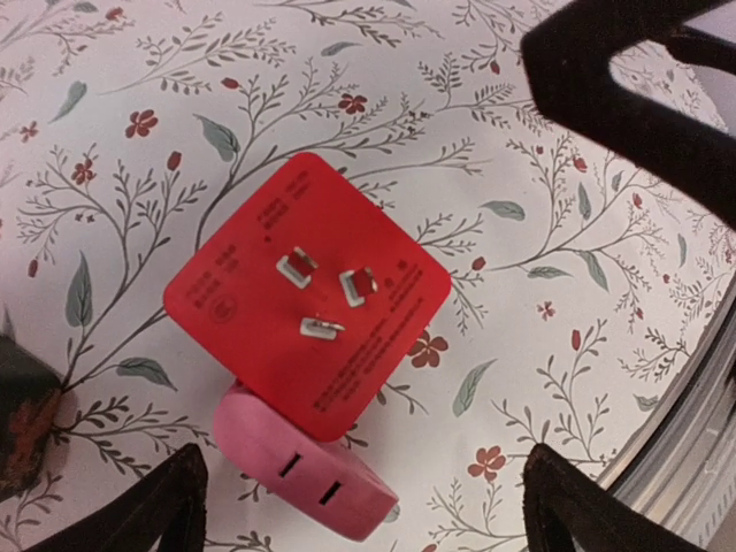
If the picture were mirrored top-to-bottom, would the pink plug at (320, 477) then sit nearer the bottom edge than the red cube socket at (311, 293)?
No
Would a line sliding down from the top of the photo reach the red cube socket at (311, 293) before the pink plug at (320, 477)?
Yes
